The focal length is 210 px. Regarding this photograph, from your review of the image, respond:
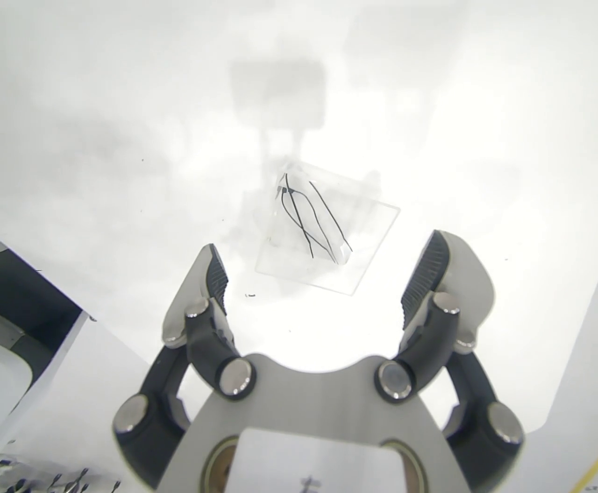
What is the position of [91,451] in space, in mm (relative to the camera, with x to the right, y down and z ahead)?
(-2409, 2358, 2176)

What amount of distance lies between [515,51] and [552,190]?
0.406 feet

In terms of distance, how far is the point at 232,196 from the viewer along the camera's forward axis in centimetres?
19.0

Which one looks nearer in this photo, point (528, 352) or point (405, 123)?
point (405, 123)

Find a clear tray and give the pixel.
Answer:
(374, 225)

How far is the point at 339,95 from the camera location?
0.507 feet

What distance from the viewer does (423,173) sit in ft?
0.60

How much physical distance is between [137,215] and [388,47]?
0.827 ft

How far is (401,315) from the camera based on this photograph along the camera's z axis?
262 mm

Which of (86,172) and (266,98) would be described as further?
(86,172)

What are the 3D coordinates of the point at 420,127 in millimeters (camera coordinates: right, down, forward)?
(82, -82, 165)

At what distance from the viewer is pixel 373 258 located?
222 mm

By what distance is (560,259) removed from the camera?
0.22m

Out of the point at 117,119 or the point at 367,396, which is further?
the point at 117,119

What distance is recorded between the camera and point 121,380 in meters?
1.63

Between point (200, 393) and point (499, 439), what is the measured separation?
0.44 metres

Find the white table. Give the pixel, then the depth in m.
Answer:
(139,139), 0.167 m

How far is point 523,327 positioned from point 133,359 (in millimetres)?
2200

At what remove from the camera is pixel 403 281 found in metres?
0.24
